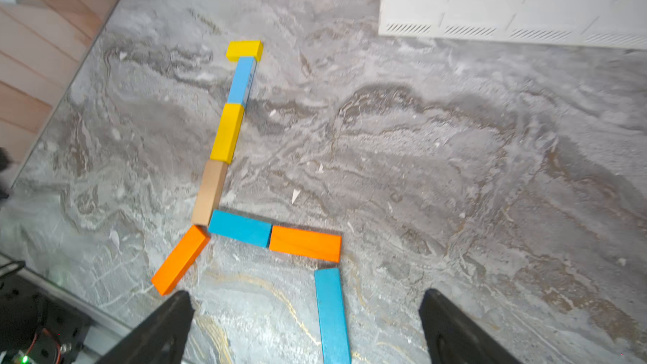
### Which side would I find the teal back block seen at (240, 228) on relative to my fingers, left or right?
My answer: left.

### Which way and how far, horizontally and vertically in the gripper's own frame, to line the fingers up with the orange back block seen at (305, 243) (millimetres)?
It's 6 millimetres left and 127 millimetres down.

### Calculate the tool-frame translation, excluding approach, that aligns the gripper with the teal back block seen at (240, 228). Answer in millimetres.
You'd move 95 millimetres left and 127 millimetres down.

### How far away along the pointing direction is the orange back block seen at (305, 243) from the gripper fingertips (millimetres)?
Roughly 169 millimetres.

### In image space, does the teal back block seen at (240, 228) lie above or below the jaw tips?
The teal back block seen at (240, 228) appears above the jaw tips in the picture.

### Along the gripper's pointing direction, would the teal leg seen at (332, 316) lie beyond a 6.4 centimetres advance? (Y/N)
Y.

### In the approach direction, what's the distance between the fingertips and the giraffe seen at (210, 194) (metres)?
Around 0.235 metres forward.

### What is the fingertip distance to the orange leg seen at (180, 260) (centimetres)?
Looks like 30.6 centimetres.

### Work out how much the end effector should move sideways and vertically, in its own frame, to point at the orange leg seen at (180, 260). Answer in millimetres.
You'd move 180 millimetres left and 169 millimetres down.

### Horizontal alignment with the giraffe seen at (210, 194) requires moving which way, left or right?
Left, judging by the image.

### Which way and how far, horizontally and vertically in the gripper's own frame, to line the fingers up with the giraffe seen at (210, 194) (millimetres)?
Go 145 millimetres left and 102 millimetres down.

